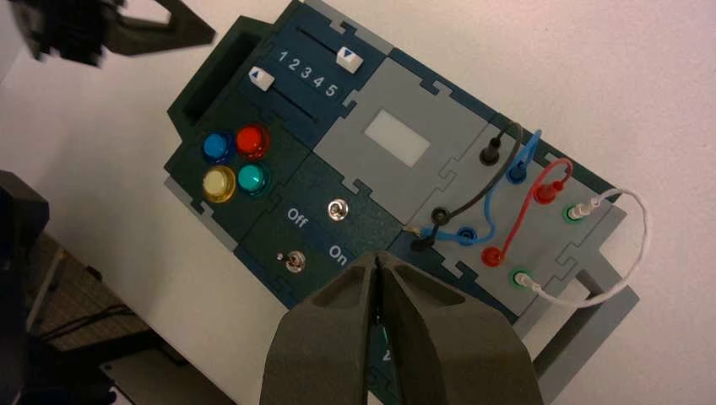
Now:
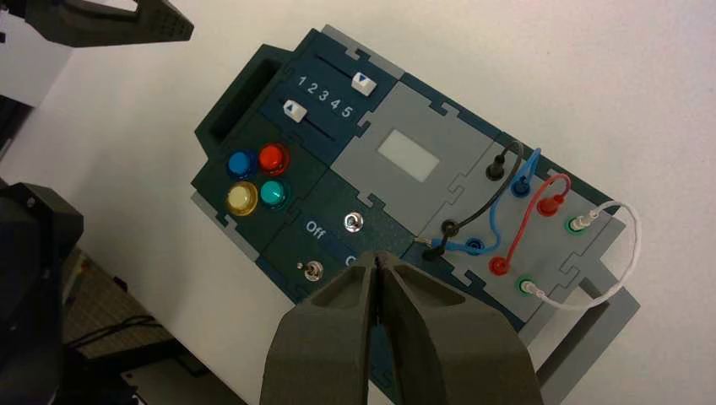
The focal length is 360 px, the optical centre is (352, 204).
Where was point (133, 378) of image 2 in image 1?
[113, 370]
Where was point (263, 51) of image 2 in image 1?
[240, 24]
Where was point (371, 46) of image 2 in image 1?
[358, 19]
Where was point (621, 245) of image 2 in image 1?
[622, 235]
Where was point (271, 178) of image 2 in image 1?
[250, 162]
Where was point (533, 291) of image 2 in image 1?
[527, 284]
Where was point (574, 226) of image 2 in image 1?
[573, 215]
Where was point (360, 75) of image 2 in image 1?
[346, 50]
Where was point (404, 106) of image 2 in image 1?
[392, 84]
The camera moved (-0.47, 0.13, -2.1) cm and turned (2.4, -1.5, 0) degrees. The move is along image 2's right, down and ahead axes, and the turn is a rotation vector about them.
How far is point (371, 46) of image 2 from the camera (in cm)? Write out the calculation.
In image 1: (358, 19)
Lens distortion: small
Without the rotation = (358, 19) rotated by (-2.4, 1.5, 0) degrees = (367, 38)
Parallax in y = 38 − 46 = -8 px, too small to triangulate
Estimated depth ≈ 42.7 cm
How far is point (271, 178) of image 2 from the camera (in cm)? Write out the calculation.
In image 1: (250, 162)
Lens distortion: small
Without the rotation = (250, 162) rotated by (-2.4, 1.5, 0) degrees = (260, 177)
Parallax in x = 260 − 271 = -11 px
Pixels from centre = 260 − 352 = -92 px
Depth = (focal length × move right − pixels from centre × move ahead) ÷ parallax = (360 × (-0.47) − (-92) × (-2.1)) ÷ (-11) = (-169.2 − 193.2) ÷ (-11) = -362.4 ÷ (-11) = 32.9 cm
